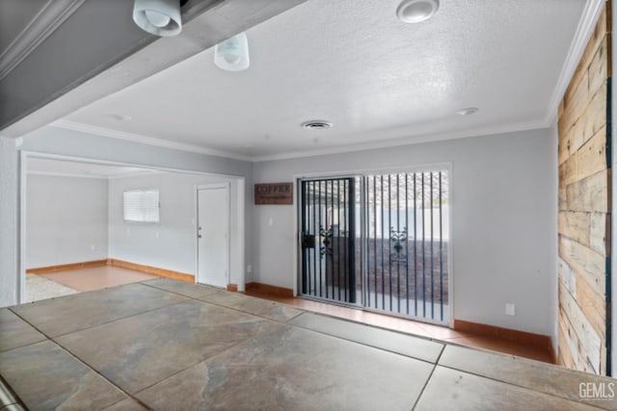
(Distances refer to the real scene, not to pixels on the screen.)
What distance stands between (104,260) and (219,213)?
4414mm

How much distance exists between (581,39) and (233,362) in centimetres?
218

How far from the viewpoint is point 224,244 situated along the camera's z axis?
5344mm

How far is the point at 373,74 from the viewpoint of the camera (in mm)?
2020

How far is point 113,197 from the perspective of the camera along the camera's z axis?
303 inches

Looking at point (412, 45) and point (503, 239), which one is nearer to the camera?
point (412, 45)

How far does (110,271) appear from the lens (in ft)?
22.5

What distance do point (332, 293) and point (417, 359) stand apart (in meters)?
4.03

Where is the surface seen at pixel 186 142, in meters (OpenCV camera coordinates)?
(-1.63, -0.84, 4.02)

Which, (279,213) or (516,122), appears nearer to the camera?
(516,122)

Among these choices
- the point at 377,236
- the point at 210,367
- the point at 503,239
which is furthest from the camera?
the point at 377,236

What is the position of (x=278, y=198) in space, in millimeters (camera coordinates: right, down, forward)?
(-498, -111, 4922)

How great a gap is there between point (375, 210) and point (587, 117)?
8.97 ft

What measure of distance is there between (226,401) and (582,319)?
2.01 metres

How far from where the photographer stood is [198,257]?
574 centimetres

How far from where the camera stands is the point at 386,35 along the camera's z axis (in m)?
1.57

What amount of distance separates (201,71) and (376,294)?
11.2 ft

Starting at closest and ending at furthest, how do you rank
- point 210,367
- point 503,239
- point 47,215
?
point 210,367 → point 503,239 → point 47,215

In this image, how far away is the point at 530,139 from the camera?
122 inches

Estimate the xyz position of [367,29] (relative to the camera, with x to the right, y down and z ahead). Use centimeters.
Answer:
(30, -89, 152)

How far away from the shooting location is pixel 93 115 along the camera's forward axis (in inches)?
112

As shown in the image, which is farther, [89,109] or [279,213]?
[279,213]

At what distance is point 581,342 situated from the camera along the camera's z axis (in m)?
1.67
